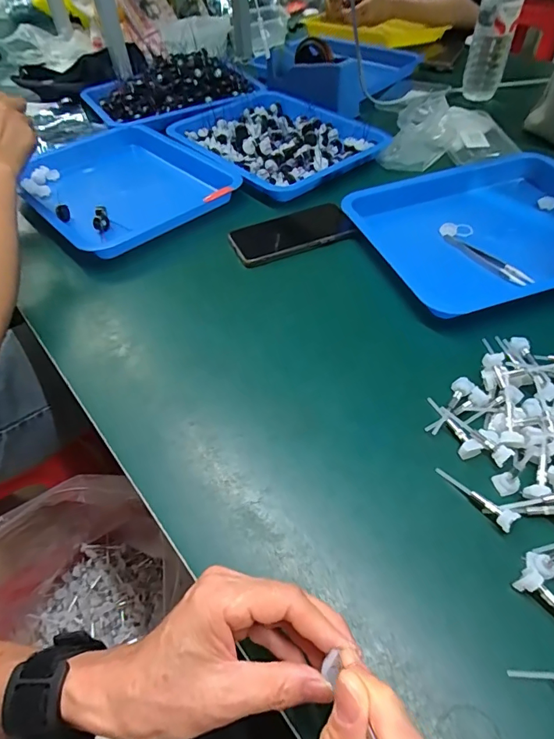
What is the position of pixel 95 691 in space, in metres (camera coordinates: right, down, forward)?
(-0.096, 0.169, 0.226)

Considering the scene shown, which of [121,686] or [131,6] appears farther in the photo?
[131,6]

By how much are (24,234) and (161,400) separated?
40.6cm

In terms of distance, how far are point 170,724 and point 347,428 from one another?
0.25 m

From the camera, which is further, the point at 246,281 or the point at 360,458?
the point at 246,281

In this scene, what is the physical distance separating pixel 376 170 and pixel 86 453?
657 millimetres

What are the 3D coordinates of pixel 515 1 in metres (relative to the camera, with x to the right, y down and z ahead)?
(0.409, -0.631, 0.737)

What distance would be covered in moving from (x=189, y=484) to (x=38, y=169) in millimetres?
614

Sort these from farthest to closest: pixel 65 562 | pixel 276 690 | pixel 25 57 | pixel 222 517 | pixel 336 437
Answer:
1. pixel 25 57
2. pixel 65 562
3. pixel 336 437
4. pixel 222 517
5. pixel 276 690

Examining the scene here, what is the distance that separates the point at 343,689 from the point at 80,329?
17.25 inches

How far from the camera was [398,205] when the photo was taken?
612mm

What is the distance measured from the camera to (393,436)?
384 mm

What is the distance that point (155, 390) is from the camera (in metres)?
0.43

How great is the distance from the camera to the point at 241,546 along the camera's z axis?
0.33m

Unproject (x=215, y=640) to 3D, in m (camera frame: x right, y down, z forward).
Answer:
(-0.032, 0.139, 0.220)

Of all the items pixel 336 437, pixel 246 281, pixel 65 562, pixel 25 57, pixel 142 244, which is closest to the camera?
pixel 336 437

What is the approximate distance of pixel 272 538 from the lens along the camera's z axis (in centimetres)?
33.4

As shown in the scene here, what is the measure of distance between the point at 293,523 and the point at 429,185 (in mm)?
508

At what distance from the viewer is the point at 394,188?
59.8cm

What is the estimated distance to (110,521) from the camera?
735 mm

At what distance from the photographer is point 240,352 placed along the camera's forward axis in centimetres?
45.9

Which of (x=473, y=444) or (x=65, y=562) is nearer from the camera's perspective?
(x=473, y=444)

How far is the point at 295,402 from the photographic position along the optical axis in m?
0.42
